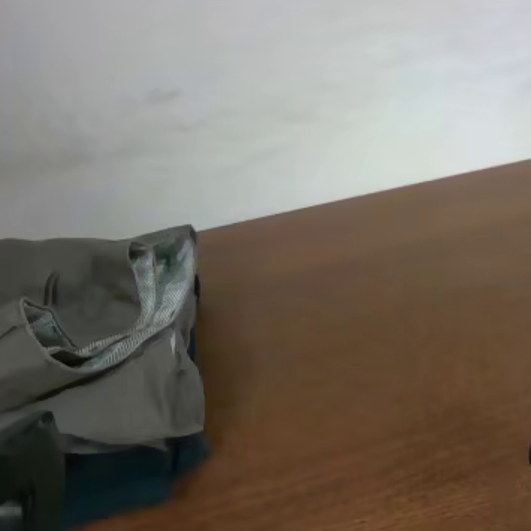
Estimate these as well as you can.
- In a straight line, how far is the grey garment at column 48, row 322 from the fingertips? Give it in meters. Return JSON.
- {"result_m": 0.236}
